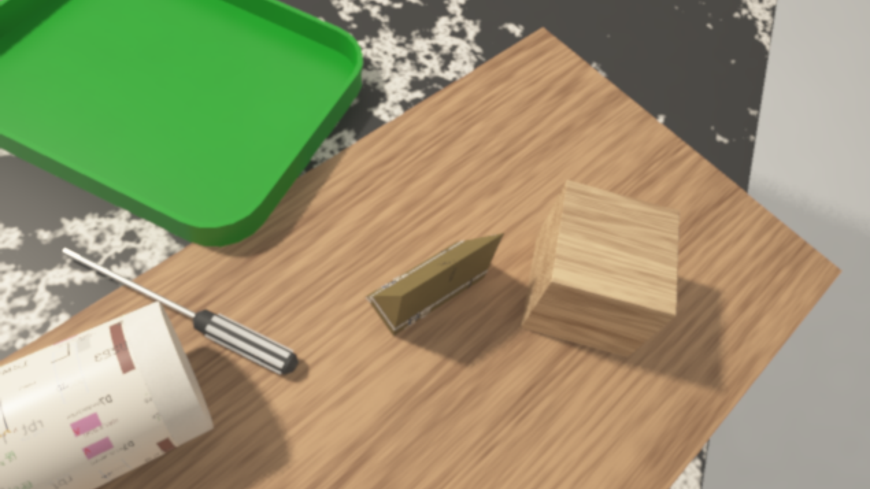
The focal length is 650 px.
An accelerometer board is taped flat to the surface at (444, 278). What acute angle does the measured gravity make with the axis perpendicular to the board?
89°.
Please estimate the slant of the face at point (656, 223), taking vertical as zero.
90°.
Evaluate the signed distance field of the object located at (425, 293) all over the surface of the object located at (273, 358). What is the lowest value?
5 centimeters.
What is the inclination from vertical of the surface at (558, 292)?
0°.
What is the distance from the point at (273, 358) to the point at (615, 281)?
17 centimeters.
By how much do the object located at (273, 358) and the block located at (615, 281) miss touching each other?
12 centimeters.
